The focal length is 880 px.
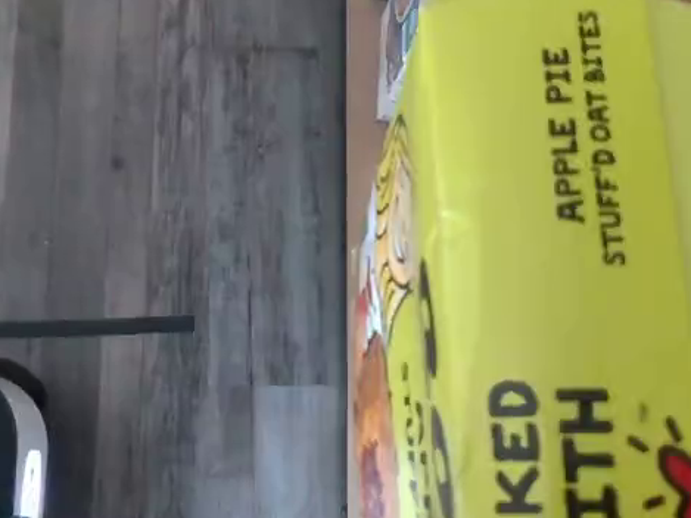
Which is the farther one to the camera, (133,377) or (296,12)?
(296,12)

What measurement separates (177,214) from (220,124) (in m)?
0.127

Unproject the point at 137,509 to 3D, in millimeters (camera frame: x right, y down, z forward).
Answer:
(-227, 273, 978)

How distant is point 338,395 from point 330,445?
0.057 meters

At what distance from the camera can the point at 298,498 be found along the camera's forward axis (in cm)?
99.9

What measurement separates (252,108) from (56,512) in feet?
1.709

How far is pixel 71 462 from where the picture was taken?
38.71 inches

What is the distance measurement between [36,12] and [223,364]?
504 mm

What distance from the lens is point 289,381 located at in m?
1.029

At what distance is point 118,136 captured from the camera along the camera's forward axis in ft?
3.542

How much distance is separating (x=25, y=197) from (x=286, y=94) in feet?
1.112

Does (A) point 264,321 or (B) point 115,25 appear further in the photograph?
(B) point 115,25

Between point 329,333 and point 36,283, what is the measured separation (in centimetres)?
34.4

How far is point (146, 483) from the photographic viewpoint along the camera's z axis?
98.5cm

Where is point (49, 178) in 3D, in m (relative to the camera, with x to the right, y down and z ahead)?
(-0.354, -0.096, 1.059)

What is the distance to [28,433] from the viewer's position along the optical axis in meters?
0.702

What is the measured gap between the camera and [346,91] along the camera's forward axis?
1.048m

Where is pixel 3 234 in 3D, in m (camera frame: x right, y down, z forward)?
(-0.399, -0.029, 1.038)

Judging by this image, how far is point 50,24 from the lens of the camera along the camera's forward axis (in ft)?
3.636

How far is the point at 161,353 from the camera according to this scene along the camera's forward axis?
3.350ft

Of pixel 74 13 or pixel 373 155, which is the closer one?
pixel 373 155
